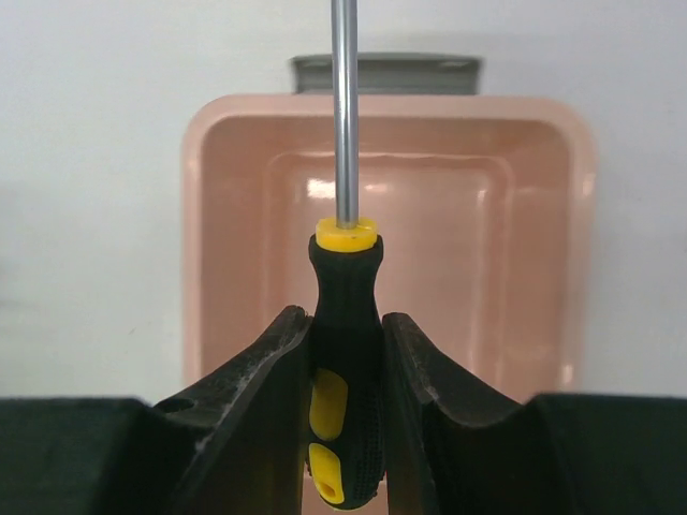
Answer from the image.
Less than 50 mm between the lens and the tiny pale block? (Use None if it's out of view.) None
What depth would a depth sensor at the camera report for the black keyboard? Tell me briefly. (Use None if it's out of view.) None
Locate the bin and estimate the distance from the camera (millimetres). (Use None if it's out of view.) (x=573, y=216), 232 mm
